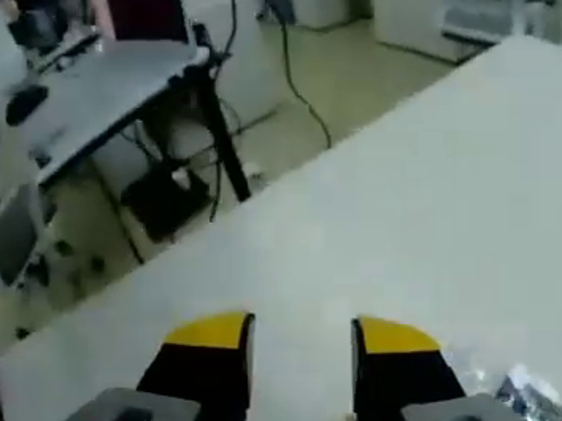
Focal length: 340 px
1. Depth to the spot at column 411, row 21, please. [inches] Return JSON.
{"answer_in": 79.8}
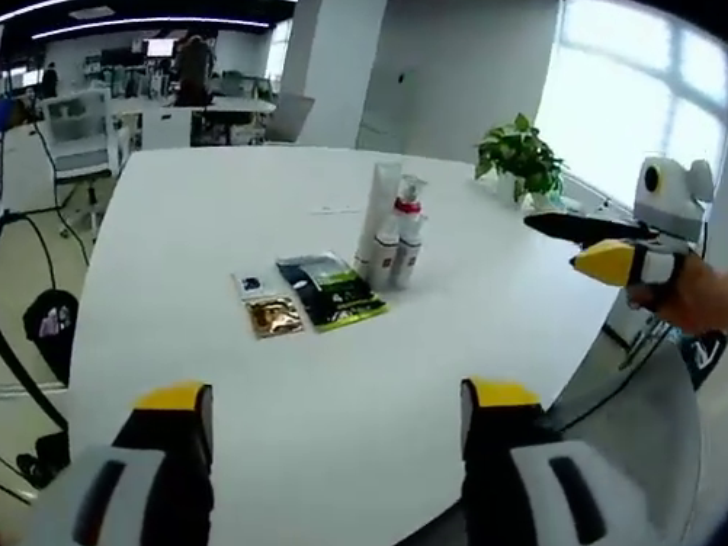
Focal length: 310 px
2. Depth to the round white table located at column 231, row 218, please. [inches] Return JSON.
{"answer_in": 21.9}
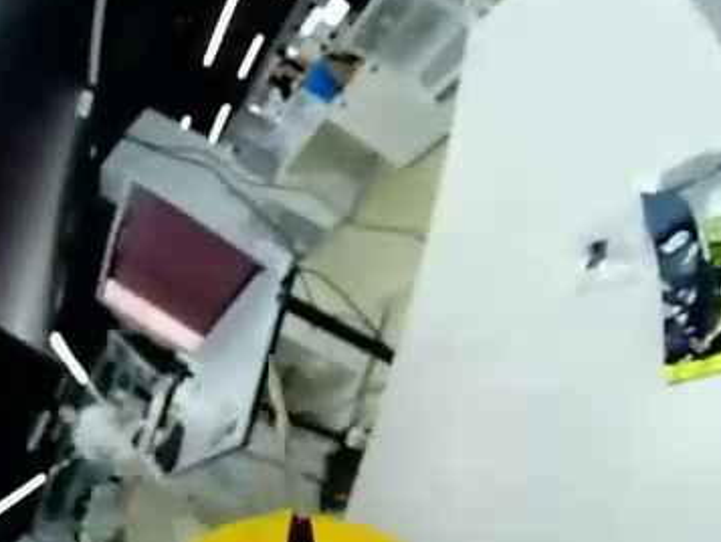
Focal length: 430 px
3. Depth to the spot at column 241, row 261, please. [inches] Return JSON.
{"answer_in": 21.9}
